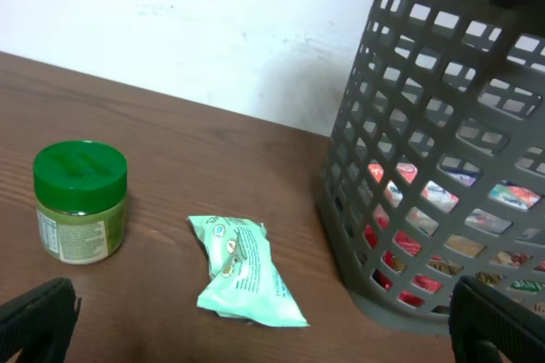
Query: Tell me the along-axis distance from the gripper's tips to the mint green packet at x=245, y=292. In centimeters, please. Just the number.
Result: 10.9
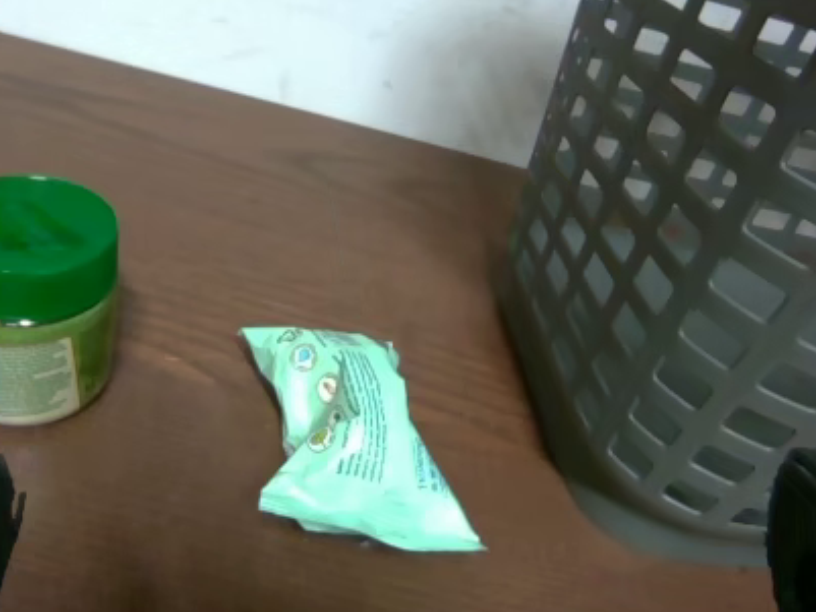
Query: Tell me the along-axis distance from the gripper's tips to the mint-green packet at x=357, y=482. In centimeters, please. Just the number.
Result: 10.9
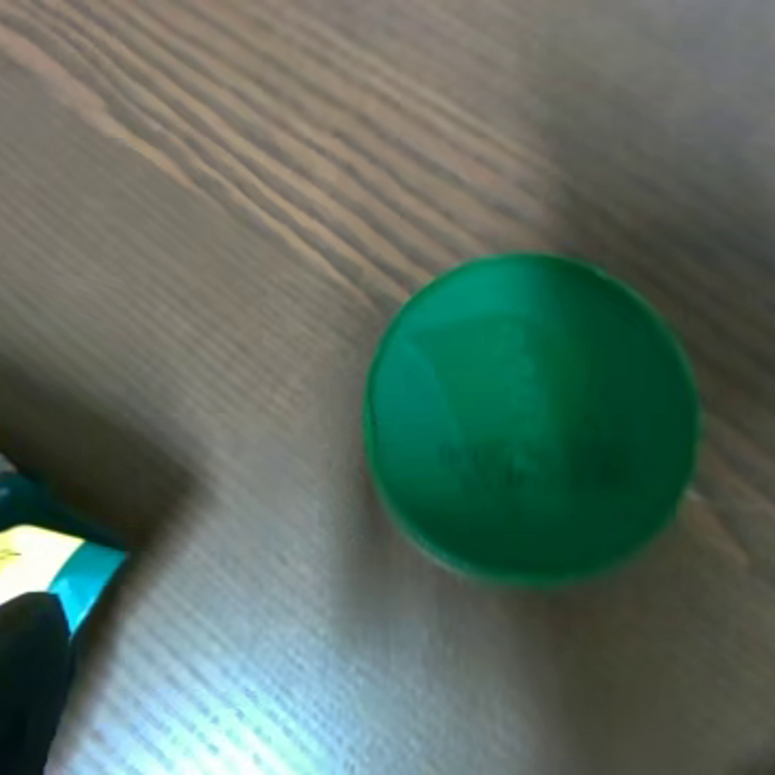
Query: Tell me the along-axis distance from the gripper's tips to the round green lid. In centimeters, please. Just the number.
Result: 5.1
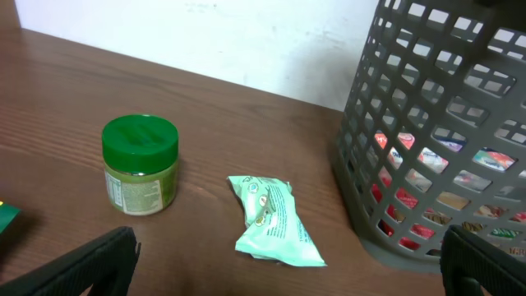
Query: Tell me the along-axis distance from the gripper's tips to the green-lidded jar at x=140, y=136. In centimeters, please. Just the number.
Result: 15.2
